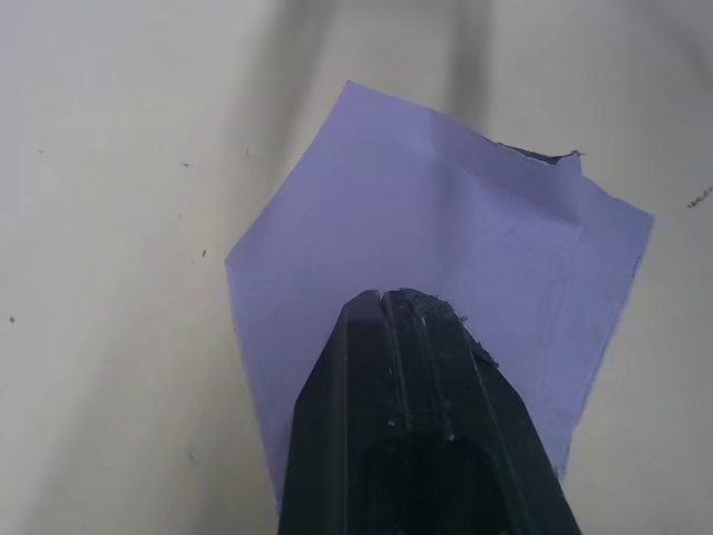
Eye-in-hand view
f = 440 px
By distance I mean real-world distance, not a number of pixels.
Please determine how far apart the spot at (x=285, y=206) and the spot at (x=208, y=175) are. The segment joining the spot at (x=285, y=206) and the spot at (x=208, y=175) has a length of 1.1 in.
4 in — is the spot at (x=333, y=95) closer than that to the camera? (yes/no) no
Where along the depth axis is the spot at (x=227, y=394), counting from the camera? The distance from the camera to the spot at (x=227, y=394) is 3.7 in.
The spot at (x=319, y=202) is less than 8 in from camera, true? (yes/no) yes
